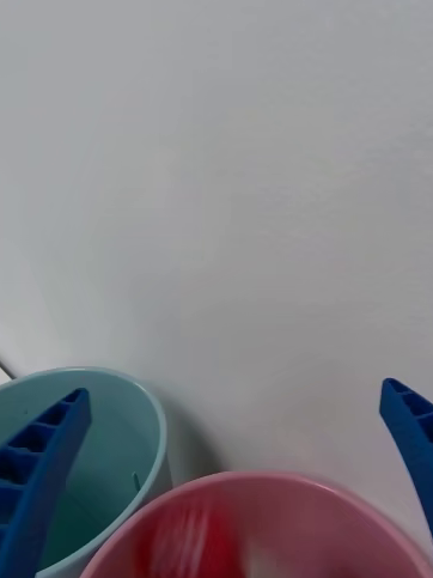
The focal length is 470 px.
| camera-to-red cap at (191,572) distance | 27.2 cm |
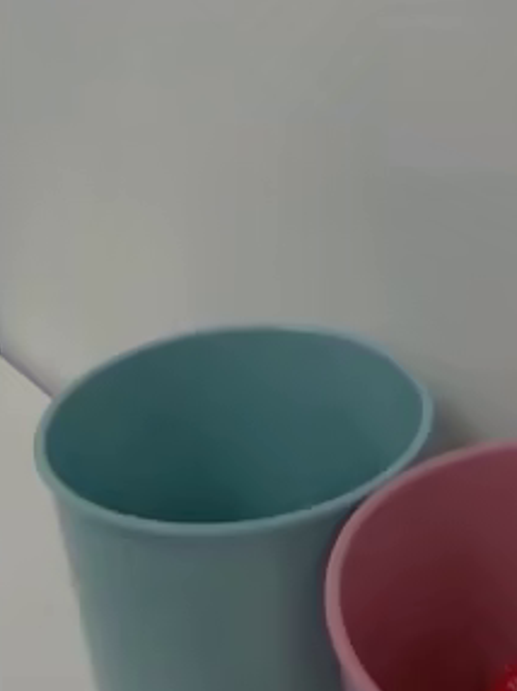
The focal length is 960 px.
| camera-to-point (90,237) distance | 72.2 cm |
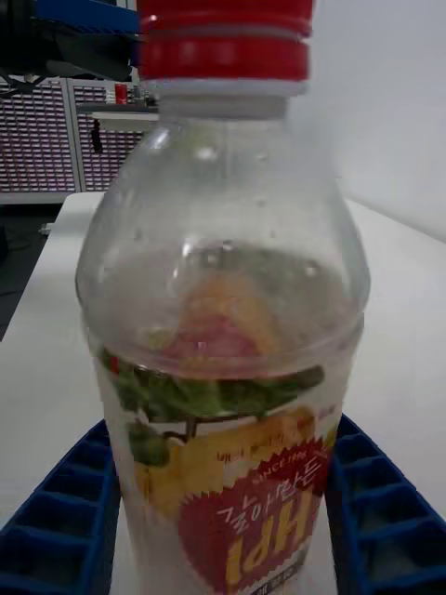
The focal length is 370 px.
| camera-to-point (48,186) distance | 301.0 cm |
